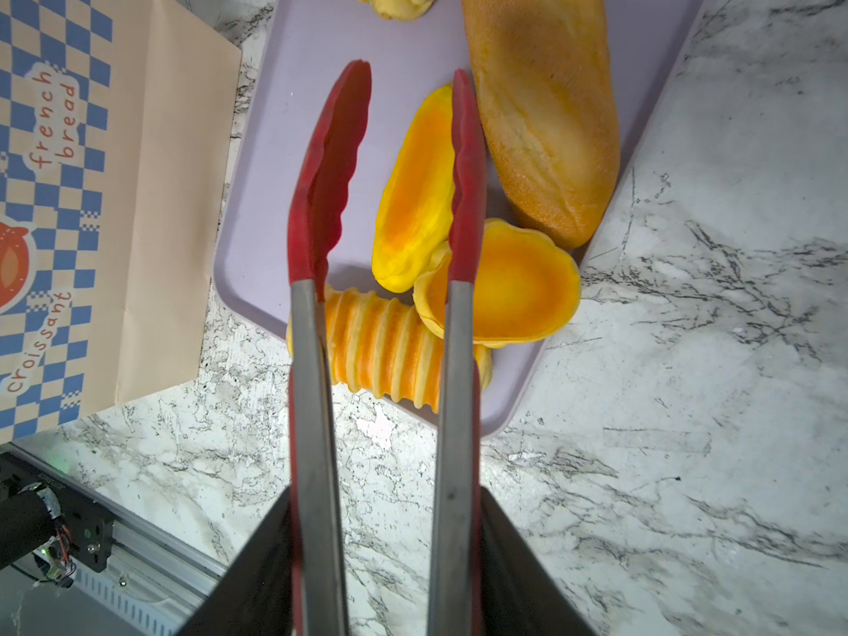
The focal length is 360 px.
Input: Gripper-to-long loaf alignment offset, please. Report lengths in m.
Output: right: 0.085 meters, up: 0.083 meters
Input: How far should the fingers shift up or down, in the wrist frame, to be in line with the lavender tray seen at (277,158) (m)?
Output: up: 0.052 meters
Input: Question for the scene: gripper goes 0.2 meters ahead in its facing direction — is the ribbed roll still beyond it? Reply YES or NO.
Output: NO
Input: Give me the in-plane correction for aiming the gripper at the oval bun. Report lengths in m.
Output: right: 0.021 meters, up: 0.042 meters
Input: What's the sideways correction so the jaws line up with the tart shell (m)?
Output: right: 0.074 meters
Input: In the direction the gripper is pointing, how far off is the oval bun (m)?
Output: 0.161 meters
